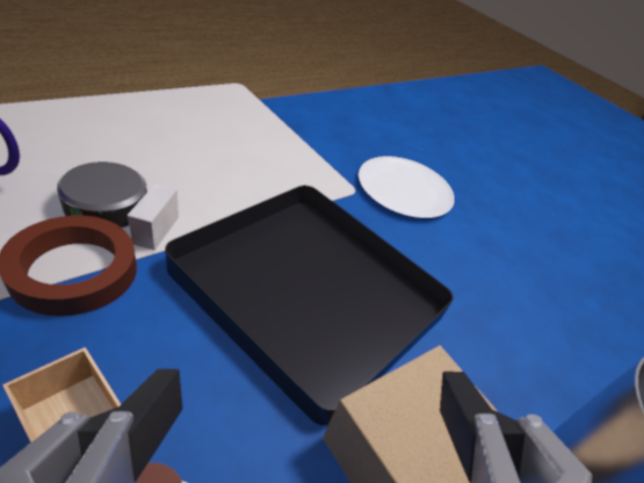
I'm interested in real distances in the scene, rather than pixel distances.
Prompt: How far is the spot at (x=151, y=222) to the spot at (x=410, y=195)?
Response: 36 cm.

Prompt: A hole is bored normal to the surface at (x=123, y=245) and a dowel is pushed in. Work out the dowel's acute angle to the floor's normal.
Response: 0 degrees.

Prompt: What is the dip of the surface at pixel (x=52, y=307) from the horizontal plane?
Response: 90 degrees.

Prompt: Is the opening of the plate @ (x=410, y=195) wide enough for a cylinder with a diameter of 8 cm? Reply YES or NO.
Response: YES.

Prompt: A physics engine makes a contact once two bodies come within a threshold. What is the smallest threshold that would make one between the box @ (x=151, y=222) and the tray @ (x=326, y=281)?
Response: 2 cm.

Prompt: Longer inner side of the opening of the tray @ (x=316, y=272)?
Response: 24 cm.

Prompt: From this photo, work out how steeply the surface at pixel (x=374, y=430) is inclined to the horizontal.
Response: 0 degrees.

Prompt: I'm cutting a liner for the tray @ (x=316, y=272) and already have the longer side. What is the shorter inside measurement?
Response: 21 cm.

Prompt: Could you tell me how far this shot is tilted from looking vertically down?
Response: 49 degrees.

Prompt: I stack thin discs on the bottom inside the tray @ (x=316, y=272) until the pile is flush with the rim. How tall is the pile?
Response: 3 cm.

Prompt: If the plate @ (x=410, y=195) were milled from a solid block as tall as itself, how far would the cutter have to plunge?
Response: 1 cm.

